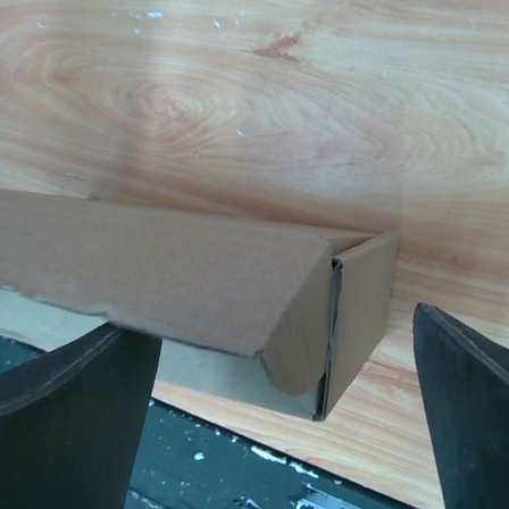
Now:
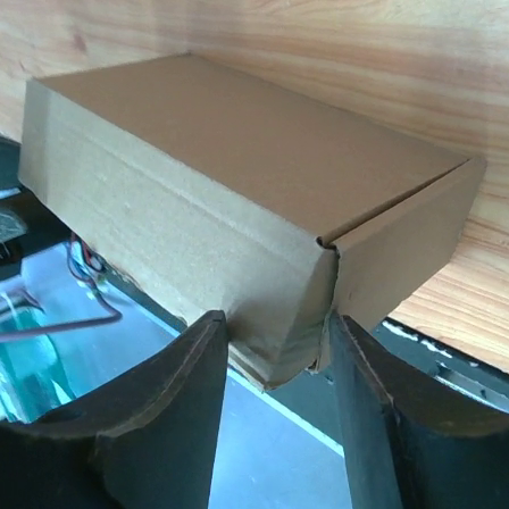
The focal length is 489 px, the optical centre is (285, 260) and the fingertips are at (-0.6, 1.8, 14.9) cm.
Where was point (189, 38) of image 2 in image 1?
[81, 162]
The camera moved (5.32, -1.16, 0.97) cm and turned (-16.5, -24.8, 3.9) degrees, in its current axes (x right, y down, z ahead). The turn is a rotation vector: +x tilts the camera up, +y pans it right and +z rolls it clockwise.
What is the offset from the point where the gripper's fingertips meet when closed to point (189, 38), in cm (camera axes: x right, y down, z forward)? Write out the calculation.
Match in image 1: (81, 162)
Lens distortion: small
With the camera's turn undone = (81, 162) rotated by (16.5, 24.8, -3.9) degrees = (285, 24)
Disparity in x = 285 - 189 = 96 px
Pixels from centre = 285 - 285 = 0 px
Depth = (focal length × move right - pixels from centre × move ahead) / disparity = (489 × 5.32 - 0 × 0.97) / 96 = (2601.48 - 0) / 96 = 2601.48 / 96 = 27.1 cm
Right of the camera = (x - centre x) × depth / focal length = (189 - 285) × 27.1 / 489 = -5.3 cm
Down from the camera = (y - centre y) × depth / focal length = (38 - 260) × 27.1 / 489 = -12.3 cm
From the fingertips = (right, down, depth) - fingertips = (-5.3, -12.3, 27.1) - (-0.6, 1.8, 14.9) = (-4.7, -14.1, 12.2) cm
Between the fingers? no
